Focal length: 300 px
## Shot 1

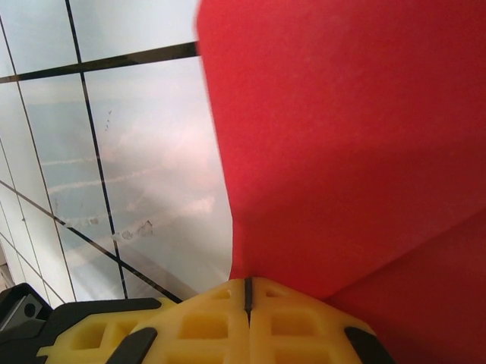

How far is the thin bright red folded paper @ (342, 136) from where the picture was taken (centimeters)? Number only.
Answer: 6.2
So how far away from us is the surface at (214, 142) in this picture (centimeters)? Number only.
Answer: 9.0
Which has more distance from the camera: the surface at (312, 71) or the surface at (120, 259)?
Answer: surface at (120, 259)
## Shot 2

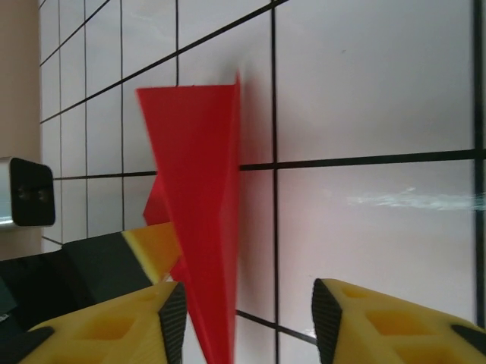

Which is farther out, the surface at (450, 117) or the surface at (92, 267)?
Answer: surface at (92, 267)
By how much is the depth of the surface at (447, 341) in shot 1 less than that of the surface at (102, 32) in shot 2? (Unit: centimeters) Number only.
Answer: 29.0
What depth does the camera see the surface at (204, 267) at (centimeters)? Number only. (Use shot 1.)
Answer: 11.2
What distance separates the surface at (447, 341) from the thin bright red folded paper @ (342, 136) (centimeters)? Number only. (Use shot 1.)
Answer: 4.6
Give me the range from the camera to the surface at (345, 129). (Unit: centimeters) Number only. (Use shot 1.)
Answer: 6.1
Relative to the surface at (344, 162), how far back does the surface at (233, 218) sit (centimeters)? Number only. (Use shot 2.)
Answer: 3.5
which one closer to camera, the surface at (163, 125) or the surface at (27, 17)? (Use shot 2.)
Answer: surface at (163, 125)
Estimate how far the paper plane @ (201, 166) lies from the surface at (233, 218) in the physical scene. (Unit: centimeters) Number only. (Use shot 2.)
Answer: 4.2
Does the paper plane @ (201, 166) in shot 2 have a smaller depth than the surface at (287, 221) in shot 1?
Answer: No
